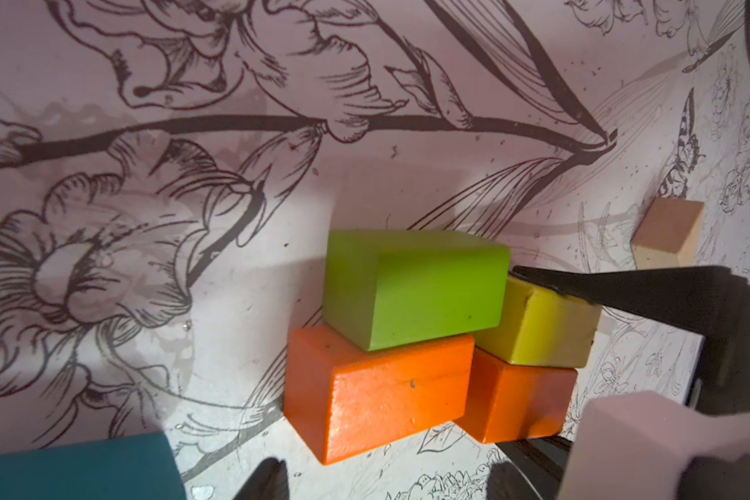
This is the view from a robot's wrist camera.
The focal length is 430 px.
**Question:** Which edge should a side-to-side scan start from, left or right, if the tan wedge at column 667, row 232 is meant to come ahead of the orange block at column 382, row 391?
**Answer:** Right.

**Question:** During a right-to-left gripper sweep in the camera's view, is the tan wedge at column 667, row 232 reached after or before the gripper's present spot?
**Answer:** Before.

